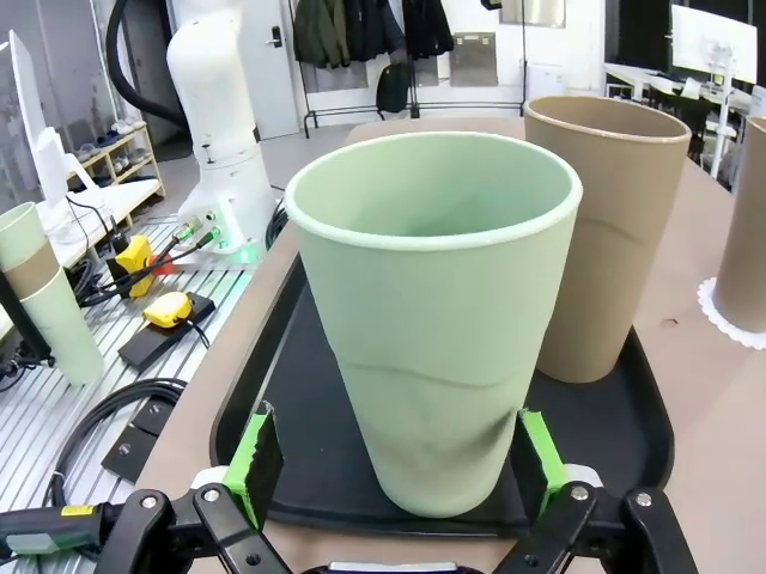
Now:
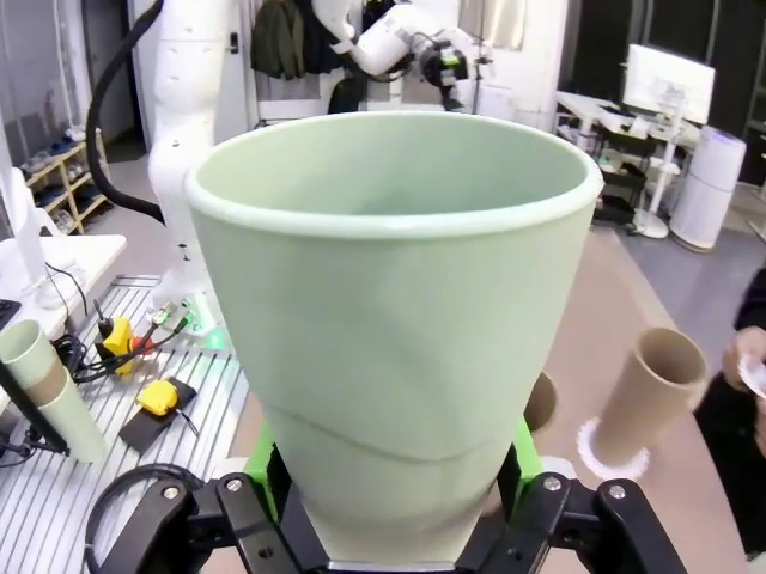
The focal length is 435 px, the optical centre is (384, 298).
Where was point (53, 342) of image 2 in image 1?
[66, 269]
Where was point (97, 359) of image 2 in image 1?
[109, 280]
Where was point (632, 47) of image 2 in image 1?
[674, 8]
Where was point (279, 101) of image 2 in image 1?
[327, 92]
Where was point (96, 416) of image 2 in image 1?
[99, 340]
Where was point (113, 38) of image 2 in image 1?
[156, 45]
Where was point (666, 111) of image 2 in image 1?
[715, 72]
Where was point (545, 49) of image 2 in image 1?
[589, 24]
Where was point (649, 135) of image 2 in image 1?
[701, 97]
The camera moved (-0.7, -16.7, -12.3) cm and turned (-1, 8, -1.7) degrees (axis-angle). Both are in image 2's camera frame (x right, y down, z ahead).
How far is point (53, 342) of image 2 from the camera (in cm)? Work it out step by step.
In image 1: (66, 269)
Lens distortion: too large to triangulate
Depth ≈ 68.7 cm
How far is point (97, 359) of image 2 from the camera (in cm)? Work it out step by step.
In image 1: (109, 280)
Lens distortion: too large to triangulate
Depth ≈ 69.6 cm
